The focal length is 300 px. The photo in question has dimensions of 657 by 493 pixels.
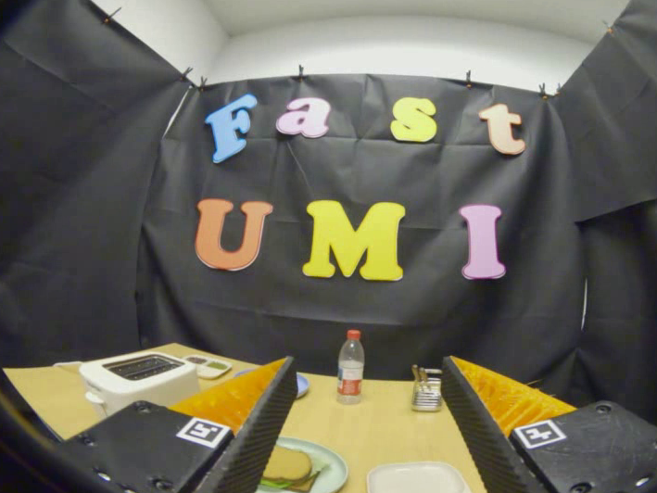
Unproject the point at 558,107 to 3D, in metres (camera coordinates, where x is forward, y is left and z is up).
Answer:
(0.906, -1.016, 0.725)

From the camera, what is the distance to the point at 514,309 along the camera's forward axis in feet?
3.038

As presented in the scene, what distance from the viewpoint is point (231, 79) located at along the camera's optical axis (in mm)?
1283

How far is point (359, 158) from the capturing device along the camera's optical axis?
111.1 centimetres

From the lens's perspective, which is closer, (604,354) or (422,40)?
(604,354)

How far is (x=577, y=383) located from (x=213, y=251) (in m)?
1.537

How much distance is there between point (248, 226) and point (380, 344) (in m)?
0.694

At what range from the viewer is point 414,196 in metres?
1.061

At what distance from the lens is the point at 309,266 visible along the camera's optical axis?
42.43 inches

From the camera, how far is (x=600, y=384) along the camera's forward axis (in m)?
0.572

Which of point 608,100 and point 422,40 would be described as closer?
point 608,100

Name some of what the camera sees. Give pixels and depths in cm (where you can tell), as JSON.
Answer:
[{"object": "white tray", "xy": [418, 485]}, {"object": "toaster", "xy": [137, 379]}, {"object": "round plate", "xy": [329, 475]}, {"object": "table", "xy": [373, 432], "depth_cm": 50.8}]

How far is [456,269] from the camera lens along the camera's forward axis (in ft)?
3.232

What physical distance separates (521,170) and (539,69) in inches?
39.90

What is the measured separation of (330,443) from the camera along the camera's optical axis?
463 millimetres

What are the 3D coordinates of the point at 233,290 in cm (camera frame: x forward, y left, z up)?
(108.1, 36.1, -19.1)

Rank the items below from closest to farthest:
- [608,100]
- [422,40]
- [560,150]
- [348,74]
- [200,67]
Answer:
[608,100], [560,150], [348,74], [422,40], [200,67]

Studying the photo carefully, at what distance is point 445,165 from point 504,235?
0.390 meters
